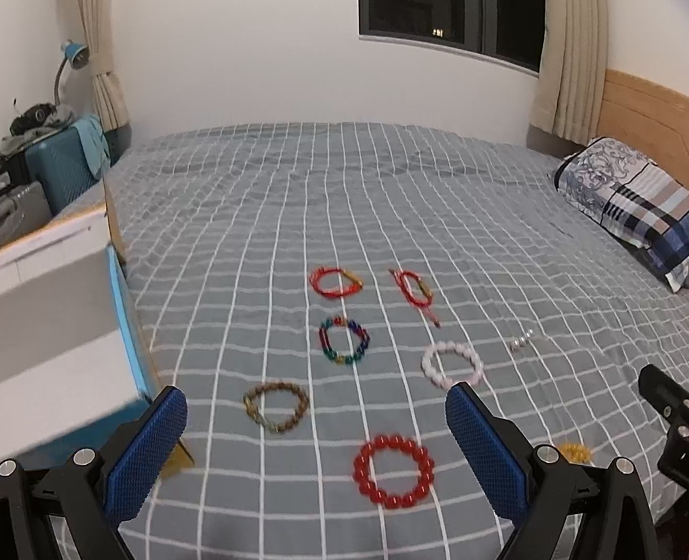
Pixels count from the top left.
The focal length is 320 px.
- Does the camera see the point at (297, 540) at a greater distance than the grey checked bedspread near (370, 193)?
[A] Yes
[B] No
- [B] No
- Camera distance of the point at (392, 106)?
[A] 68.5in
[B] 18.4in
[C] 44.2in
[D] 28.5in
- [C] 44.2in
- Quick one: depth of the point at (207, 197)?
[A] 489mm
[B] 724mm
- [B] 724mm
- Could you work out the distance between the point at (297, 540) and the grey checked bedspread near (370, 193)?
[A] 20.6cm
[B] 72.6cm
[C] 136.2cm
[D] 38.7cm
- [B] 72.6cm
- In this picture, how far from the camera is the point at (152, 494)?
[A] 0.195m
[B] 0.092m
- [A] 0.195m
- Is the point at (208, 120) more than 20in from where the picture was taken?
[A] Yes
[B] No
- [A] Yes
